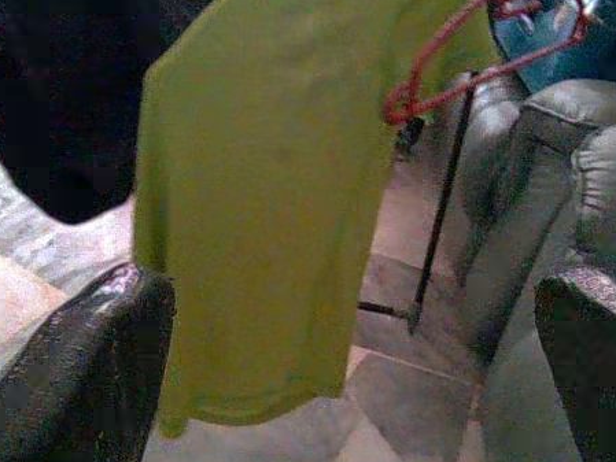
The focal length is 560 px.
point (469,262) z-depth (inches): 45
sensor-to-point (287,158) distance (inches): 20
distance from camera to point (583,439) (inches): 3
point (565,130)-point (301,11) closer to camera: point (301,11)
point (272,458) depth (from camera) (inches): 35
